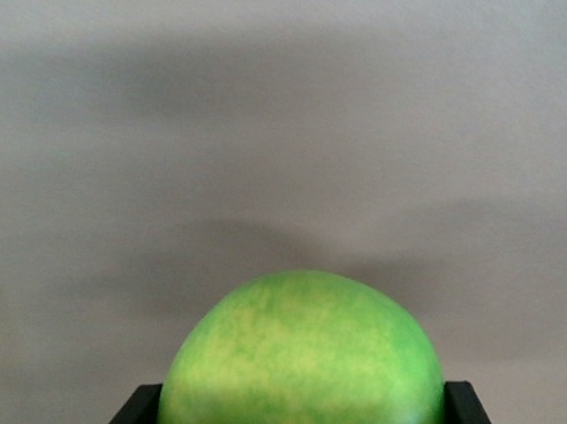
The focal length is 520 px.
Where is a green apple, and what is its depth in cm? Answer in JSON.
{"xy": [302, 412], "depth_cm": 11.8}
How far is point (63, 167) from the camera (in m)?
0.215
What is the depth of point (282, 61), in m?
0.197
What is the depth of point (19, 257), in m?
0.232
